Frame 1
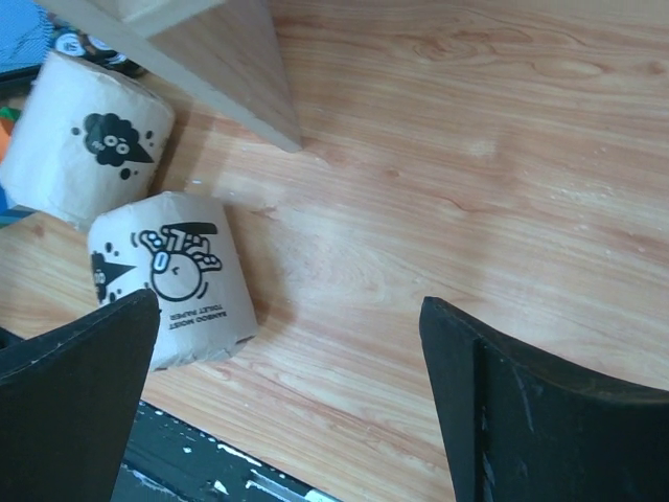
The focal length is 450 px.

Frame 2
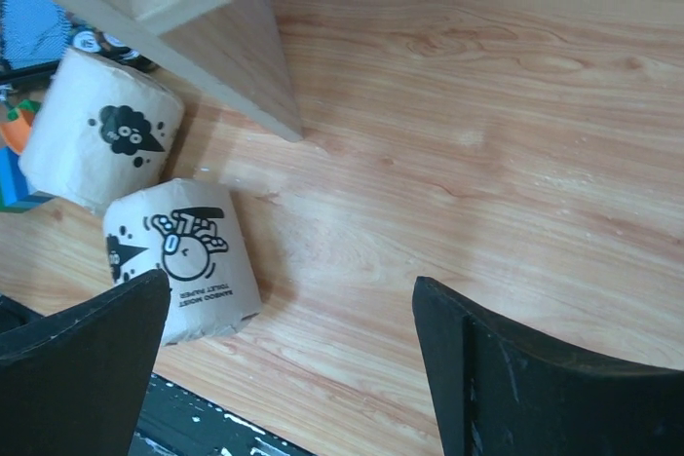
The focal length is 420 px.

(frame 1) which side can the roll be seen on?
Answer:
Left
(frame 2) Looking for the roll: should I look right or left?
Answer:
Left
